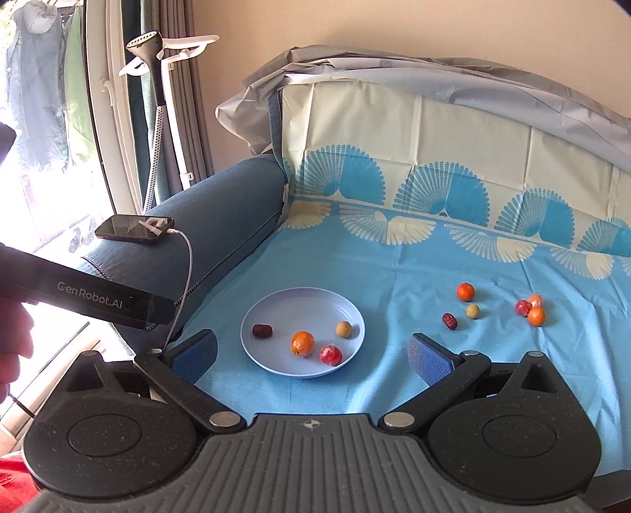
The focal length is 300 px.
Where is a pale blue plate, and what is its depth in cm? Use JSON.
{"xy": [276, 367], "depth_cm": 41.2}
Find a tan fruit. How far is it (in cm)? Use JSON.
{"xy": [472, 311], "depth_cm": 46.7}
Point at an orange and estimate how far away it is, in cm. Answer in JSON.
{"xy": [465, 291], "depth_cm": 50.5}
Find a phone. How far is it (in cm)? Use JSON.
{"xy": [134, 228], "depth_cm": 46.0}
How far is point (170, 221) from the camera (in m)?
0.482
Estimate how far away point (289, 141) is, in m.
0.814
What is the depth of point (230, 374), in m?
0.405
